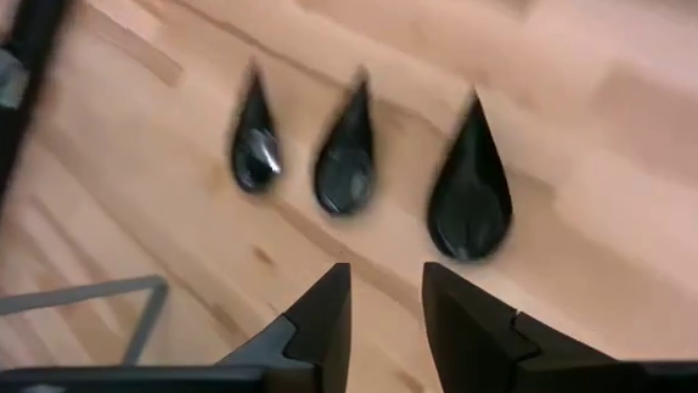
fingertips to the glossy black teardrop plate located at 469,207 under 200 millimeters? Answer yes or no.
=> Yes
